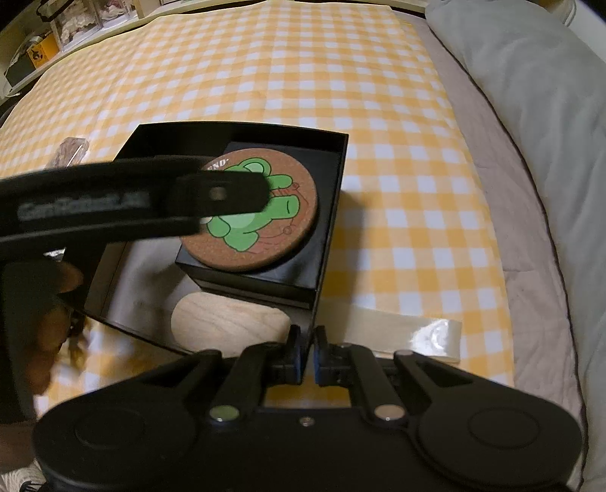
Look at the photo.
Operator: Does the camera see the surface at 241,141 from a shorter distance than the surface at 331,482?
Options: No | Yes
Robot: No
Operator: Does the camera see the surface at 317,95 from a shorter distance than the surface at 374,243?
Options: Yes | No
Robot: No
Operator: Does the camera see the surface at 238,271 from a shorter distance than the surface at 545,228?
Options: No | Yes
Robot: Yes
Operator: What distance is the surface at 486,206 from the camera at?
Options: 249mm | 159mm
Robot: 249mm
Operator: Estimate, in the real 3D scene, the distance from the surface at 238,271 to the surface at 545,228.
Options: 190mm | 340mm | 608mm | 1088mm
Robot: 340mm
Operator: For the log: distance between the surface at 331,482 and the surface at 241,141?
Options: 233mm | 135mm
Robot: 233mm
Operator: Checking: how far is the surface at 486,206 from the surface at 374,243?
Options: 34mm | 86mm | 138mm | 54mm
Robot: 138mm
